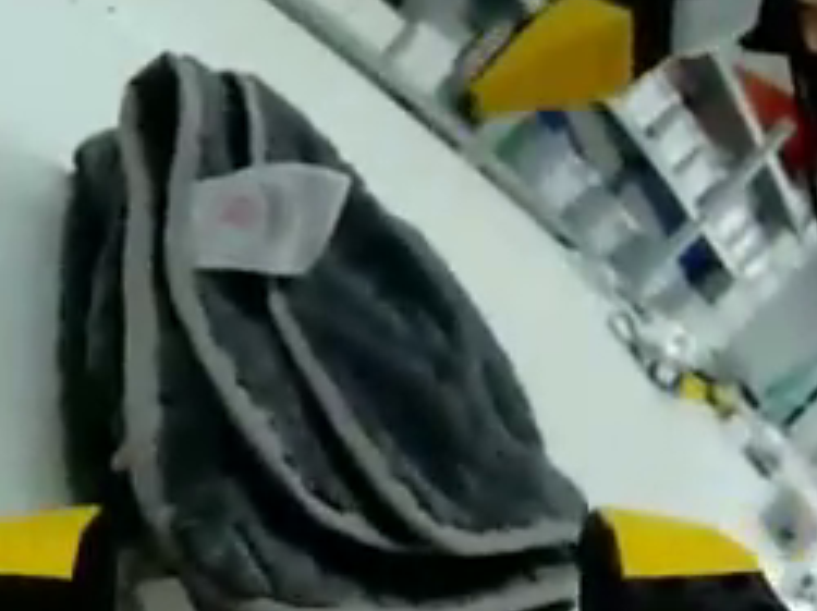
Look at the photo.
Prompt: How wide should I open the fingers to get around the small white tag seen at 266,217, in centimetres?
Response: Approximately 2.8 cm.

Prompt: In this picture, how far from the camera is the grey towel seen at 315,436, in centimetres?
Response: Roughly 15.1 cm.

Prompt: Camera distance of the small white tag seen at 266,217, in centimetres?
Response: About 17.7 cm.

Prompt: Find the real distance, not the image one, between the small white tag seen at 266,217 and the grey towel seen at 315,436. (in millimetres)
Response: I get 57 mm.

